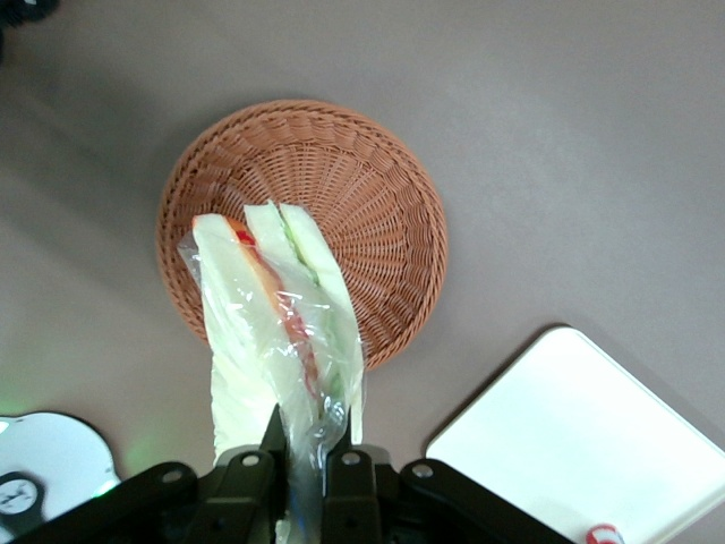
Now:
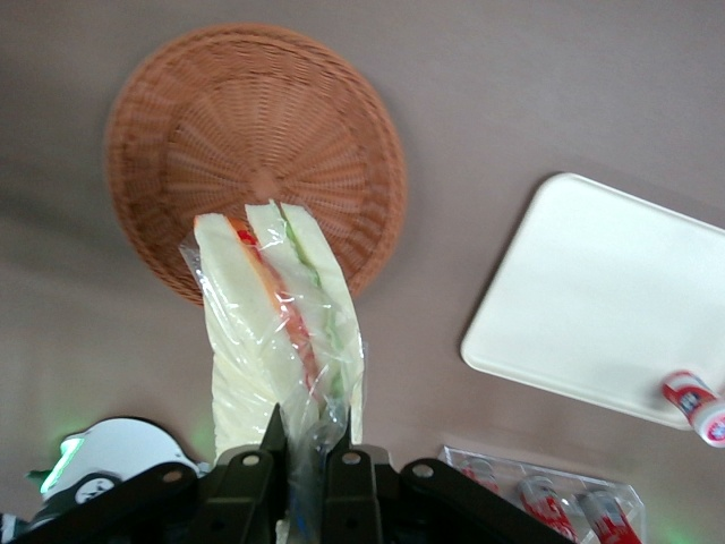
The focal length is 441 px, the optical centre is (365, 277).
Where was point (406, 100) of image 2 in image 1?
[460, 219]
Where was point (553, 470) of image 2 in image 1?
out of view
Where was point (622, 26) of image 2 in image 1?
[655, 226]
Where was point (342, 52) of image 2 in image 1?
[421, 160]
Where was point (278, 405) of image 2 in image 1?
moved
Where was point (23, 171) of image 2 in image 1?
[73, 150]
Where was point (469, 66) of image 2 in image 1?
[524, 211]
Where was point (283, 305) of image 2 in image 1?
moved
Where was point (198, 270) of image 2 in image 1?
moved
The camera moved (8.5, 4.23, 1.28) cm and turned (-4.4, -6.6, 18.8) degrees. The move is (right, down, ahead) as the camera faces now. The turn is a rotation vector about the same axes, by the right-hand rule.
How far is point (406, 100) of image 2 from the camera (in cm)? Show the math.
In image 1: (460, 219)
Lens distortion: small
Corrected for the turn = (460, 219) rotated by (4.4, 6.6, -18.8) degrees = (485, 145)
Parallax in x = 485 − 406 = 79 px
Pixels from centre = 485 − 365 = 120 px
Depth = (focal length × move right − pixels from centre × move ahead) / parallax = (441 × 8.5 − 120 × 1.28) / 79 = (3748.5 − 153.6) / 79 = 3594.9 / 79 = 45.5 cm
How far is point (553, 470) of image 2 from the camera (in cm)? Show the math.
In image 1: out of view, so can't triangulate
Estimated depth ≈ 66.2 cm
